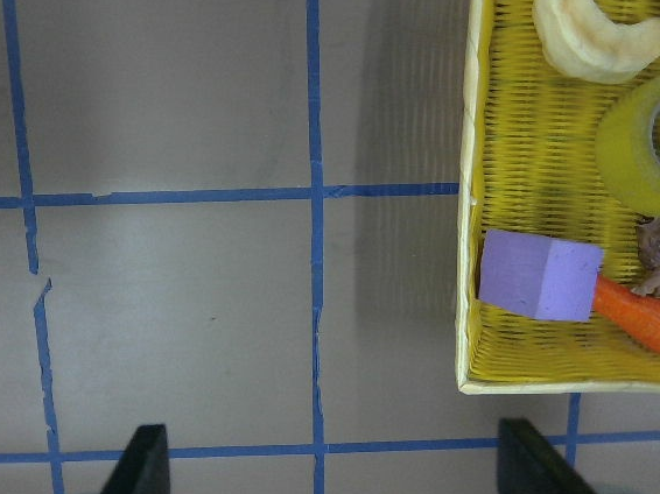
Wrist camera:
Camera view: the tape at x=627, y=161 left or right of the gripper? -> Right for the tape at x=627, y=161.
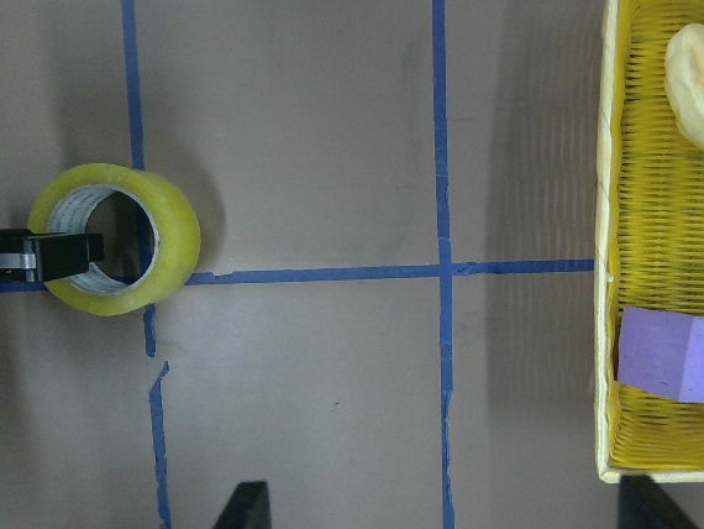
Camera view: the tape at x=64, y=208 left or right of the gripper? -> Left for the tape at x=64, y=208.
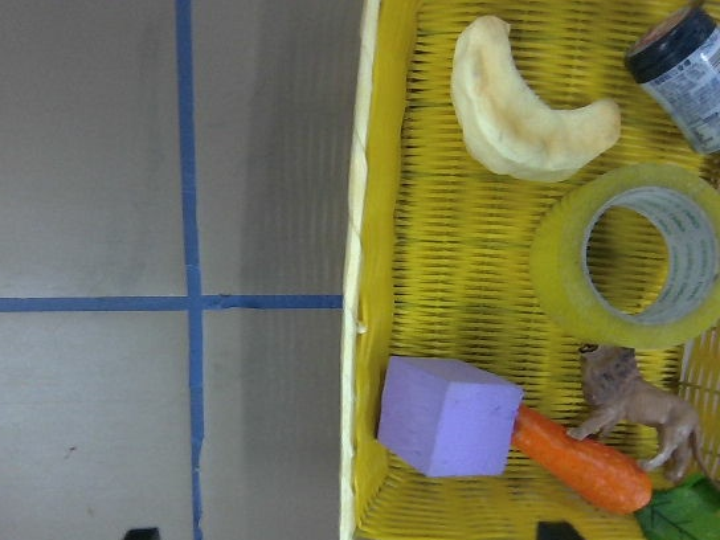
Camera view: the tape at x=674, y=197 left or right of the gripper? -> Right for the tape at x=674, y=197.
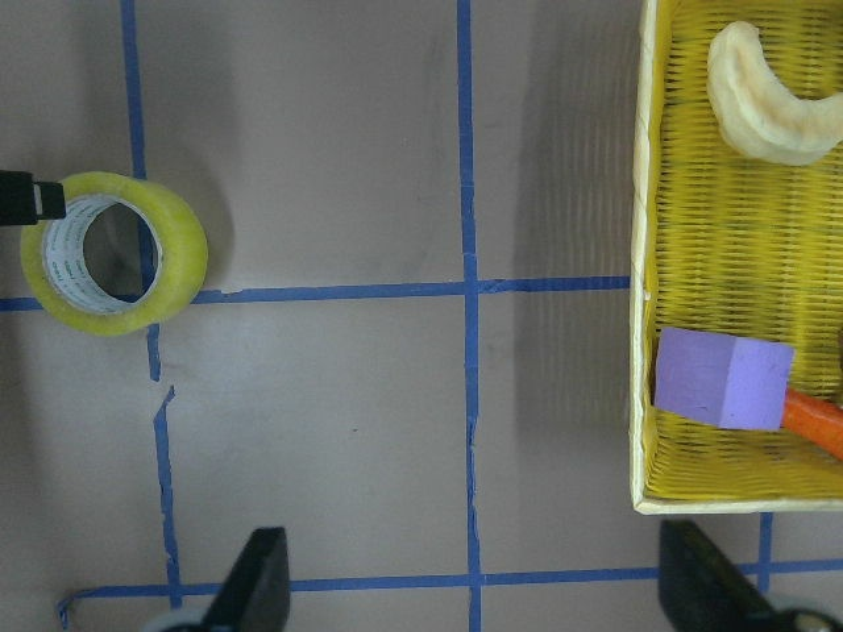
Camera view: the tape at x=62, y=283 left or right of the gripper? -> Left for the tape at x=62, y=283.
